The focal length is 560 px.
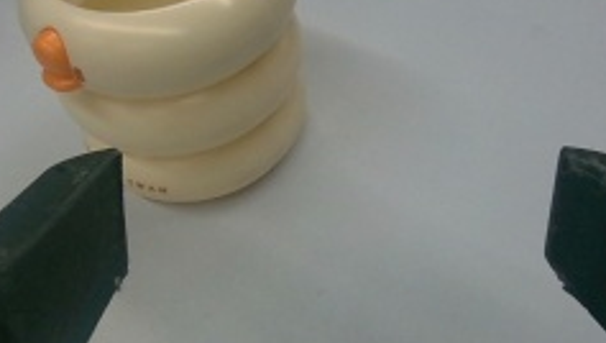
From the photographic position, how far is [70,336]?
0.077m

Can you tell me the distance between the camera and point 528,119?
0.264 m

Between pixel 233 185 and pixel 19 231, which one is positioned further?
pixel 233 185

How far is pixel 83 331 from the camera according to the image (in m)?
0.080

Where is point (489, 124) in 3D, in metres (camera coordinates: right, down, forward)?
(0.087, -0.022, 0.263)

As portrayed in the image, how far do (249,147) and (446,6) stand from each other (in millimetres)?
163

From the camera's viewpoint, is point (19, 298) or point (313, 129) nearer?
point (19, 298)

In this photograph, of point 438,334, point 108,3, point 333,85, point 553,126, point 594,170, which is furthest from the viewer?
point 333,85

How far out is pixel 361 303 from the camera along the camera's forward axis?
0.214 metres

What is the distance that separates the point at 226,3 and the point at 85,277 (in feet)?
0.372

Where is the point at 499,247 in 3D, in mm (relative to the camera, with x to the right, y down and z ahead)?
(78, 30, 226)

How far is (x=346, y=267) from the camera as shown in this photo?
223 mm

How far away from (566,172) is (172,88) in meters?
0.125

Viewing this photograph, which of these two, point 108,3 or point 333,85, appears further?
point 333,85

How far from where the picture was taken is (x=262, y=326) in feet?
0.690

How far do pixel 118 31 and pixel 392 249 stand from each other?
13.3cm

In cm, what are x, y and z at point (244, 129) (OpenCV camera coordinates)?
(-2.2, -1.6, 20.8)

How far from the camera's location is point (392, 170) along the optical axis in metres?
0.250

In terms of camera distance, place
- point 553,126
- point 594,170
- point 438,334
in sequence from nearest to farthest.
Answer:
point 594,170
point 438,334
point 553,126

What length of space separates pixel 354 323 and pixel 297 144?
89 millimetres

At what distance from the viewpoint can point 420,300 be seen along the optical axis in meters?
0.214

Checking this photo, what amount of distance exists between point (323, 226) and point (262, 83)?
0.068 metres

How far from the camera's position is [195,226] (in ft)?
0.778
